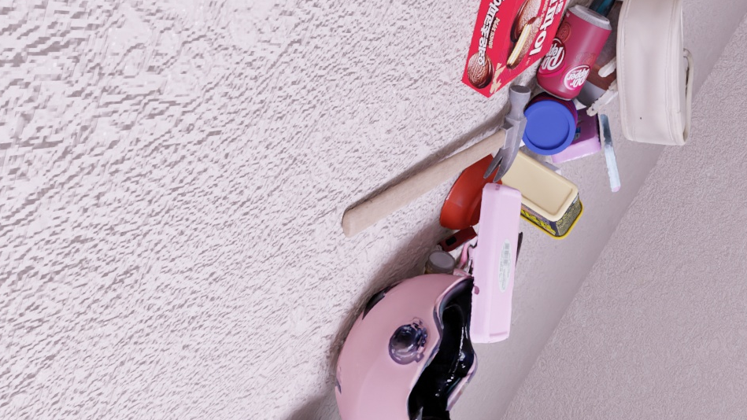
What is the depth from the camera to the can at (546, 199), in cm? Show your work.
Opposite edges: (504, 175), (578, 220)
Real size across the view ~ 13.0 cm
Size in pixels = sqrt((578 - 504)**2 + (220 - 175)**2) = 87 px
Focal length ~ 720 px
Depth = focal length * real size / size in pixels = 720 * 13.0 / 87 = 107.6 cm
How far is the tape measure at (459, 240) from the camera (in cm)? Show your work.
Opposite edges: (441, 249), (474, 229)
Real size across the view ~ 5.6 cm
Size in pixels = sqrt((474 - 441)**2 + (249 - 229)**2) = 39 px
Depth = focal length * real size / size in pixels = 720 * 5.6 / 39 = 103.4 cm
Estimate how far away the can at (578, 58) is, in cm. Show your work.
Opposite edges: (594, 11), (552, 95)
Real size across the view ~ 12.5 cm
Size in pixels = sqrt((594 - 552)**2 + (95 - 11)**2) = 94 px
Depth = focal length * real size / size in pixels = 720 * 12.5 / 94 = 95.7 cm
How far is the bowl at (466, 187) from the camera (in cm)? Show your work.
Opposite edges: (486, 156), (456, 230)
Real size across the view ~ 11.1 cm
Size in pixels = sqrt((486 - 456)**2 + (230 - 156)**2) = 80 px
Depth = focal length * real size / size in pixels = 720 * 11.1 / 80 = 99.9 cm
